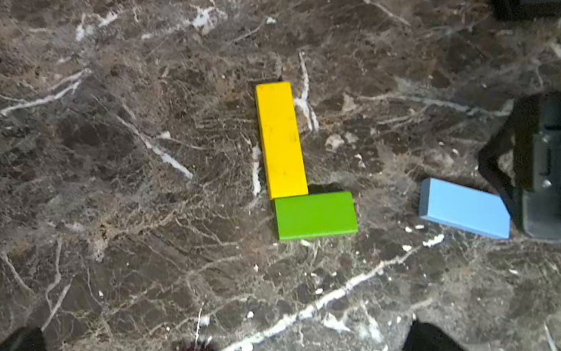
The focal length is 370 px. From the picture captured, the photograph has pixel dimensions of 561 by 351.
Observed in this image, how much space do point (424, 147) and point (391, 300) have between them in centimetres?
11.9

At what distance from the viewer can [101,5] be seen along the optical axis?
323 millimetres

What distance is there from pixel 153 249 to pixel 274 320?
4.12 inches

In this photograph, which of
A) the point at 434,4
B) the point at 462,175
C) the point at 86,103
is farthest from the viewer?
the point at 434,4

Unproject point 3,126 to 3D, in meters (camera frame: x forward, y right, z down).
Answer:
(0.290, -0.242, -0.039)

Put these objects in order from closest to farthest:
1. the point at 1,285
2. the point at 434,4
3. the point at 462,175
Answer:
the point at 1,285 → the point at 462,175 → the point at 434,4

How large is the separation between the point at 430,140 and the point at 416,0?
0.131m

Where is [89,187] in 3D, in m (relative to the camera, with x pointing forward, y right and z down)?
(0.292, -0.158, 0.010)

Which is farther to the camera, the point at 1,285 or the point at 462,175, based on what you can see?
the point at 462,175

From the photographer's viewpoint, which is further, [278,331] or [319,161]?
[319,161]

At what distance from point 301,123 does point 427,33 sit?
147 millimetres

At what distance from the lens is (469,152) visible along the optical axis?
13.47 inches

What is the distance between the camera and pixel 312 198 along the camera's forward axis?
299mm

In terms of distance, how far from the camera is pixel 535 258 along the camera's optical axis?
0.332m

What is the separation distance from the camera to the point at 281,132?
307mm

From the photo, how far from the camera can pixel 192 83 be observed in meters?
0.321

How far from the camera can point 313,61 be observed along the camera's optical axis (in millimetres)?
341

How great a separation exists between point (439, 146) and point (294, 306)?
17.3 cm

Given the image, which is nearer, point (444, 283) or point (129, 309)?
point (129, 309)

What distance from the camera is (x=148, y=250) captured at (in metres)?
0.290

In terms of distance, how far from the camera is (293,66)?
0.337 metres

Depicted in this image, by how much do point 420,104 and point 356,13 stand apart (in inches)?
3.90

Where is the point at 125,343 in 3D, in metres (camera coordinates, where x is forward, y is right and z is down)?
(0.276, -0.115, 0.115)
